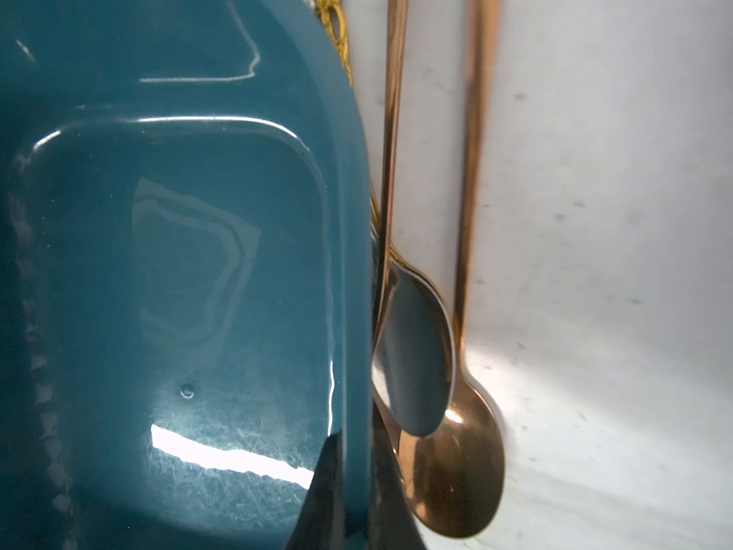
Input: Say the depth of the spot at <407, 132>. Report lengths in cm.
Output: 10.4
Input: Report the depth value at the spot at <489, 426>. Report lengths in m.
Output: 0.120
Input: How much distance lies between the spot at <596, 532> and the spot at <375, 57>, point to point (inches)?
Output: 6.9
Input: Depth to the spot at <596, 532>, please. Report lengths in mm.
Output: 117
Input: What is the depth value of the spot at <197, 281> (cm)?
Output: 12.9
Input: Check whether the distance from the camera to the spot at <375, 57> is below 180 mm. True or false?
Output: True
